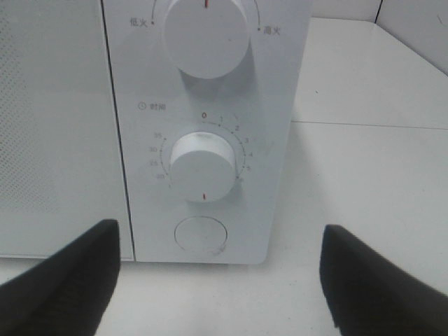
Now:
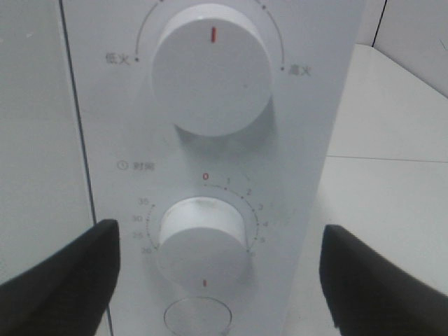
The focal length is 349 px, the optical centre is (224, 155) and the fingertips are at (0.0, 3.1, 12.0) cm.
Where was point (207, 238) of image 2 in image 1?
[205, 159]
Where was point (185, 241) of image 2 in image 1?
[188, 162]
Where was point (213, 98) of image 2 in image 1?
[207, 50]
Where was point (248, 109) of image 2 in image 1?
[232, 59]
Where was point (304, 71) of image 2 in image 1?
[275, 31]
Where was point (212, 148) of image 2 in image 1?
[208, 93]
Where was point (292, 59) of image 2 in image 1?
[266, 22]
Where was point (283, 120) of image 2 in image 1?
[261, 70]
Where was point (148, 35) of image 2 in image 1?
[161, 3]
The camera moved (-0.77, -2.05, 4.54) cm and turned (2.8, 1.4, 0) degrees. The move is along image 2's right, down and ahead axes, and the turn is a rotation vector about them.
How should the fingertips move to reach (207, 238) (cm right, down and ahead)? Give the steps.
Same point in image 1: (205, 159)
Lens distortion: small
Corrected for the turn = (205, 159) rotated by (-2.8, -1.4, 0) degrees = (196, 176)
Shift in y = 176 - 238 = -62 px
Pixels from centre = 176 - 155 = 21 px
Depth = (focal length * move down - pixels from centre * move ahead) / shift = (349 * (-2.05) - 21 * 4.54) / (-62) = (-715.45 - 95.34) / (-62) = -810.79 / (-62) = 13.1 cm
Right of the camera = (x - centre x) * depth / focal length = (207 - 224) * 13.1 / 349 = -0.6 cm
Down from the camera = (y - centre y) * depth / focal length = (238 - 155) * 13.1 / 349 = 3.1 cm
From the fingertips = (right, down, depth) - fingertips = (-0.6, 3.1, 13.1) - (0.0, 3.1, 12.0) = (-0.6, 0.0, 1.1) cm
Is that point where the fingertips would close? maybe
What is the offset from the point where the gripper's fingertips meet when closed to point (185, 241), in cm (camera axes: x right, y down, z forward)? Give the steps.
Same point in image 1: (188, 162)
Lens distortion: small
Corrected for the turn = (188, 162) rotated by (-2.8, -1.4, 0) degrees = (179, 179)
Shift in y = 179 - 241 = -62 px
Pixels from centre = 179 - 155 = 24 px
Depth = (focal length * move down - pixels from centre * move ahead) / shift = (349 * (-2.05) - 24 * 4.54) / (-62) = (-715.45 - 108.96) / (-62) = -824.41 / (-62) = 13.3 cm
Right of the camera = (x - centre x) * depth / focal length = (185 - 224) * 13.3 / 349 = -1.5 cm
Down from the camera = (y - centre y) * depth / focal length = (241 - 155) * 13.3 / 349 = 3.3 cm
From the fingertips = (right, down, depth) - fingertips = (-1.5, 3.3, 13.3) - (0.0, 3.1, 12.0) = (-1.5, 0.2, 1.3) cm
Is that point where the fingertips would close? maybe
